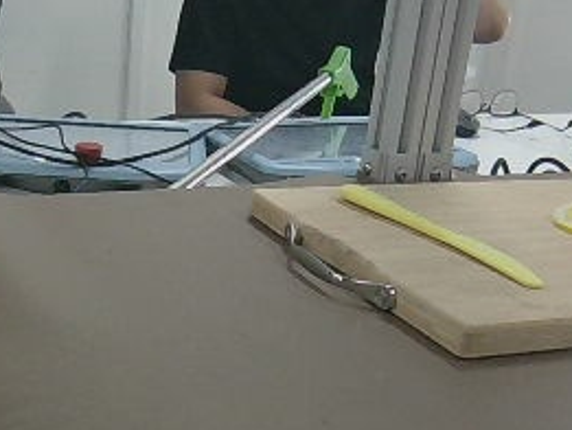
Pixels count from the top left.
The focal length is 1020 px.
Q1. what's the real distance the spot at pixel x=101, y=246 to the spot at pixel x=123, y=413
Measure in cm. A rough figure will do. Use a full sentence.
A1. Measured in 3D, the distance from the spot at pixel x=101, y=246 to the spot at pixel x=123, y=413 is 21 cm.

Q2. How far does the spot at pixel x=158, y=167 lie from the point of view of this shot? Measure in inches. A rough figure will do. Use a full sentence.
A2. The spot at pixel x=158, y=167 sits 43 in from the camera.

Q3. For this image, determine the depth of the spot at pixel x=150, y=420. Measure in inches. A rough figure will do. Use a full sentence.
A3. In this image, the depth of the spot at pixel x=150, y=420 is roughly 16 in.

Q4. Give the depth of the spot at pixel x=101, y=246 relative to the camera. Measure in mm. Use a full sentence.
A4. The estimated depth of the spot at pixel x=101, y=246 from the camera is 593 mm.

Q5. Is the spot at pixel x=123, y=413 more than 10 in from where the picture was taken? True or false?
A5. true

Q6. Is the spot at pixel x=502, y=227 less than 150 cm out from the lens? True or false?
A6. true

